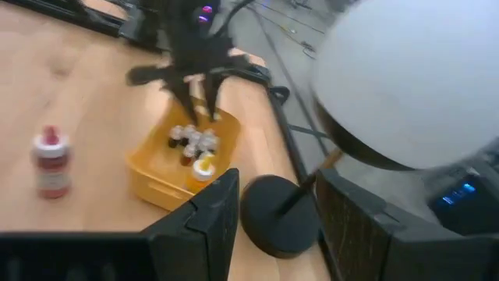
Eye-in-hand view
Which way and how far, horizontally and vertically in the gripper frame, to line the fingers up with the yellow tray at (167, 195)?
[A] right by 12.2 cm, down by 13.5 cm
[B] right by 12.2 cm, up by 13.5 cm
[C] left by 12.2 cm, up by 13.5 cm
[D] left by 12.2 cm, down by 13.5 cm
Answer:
[D] left by 12.2 cm, down by 13.5 cm
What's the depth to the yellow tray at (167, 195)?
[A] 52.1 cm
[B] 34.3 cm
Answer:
[B] 34.3 cm
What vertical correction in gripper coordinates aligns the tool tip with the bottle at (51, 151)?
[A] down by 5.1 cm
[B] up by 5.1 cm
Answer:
[A] down by 5.1 cm
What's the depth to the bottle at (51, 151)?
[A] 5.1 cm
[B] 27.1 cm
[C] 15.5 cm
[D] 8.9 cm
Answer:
[B] 27.1 cm
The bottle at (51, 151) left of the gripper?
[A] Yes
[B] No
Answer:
[A] Yes
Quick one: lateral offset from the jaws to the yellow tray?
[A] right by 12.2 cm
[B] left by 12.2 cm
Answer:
[B] left by 12.2 cm
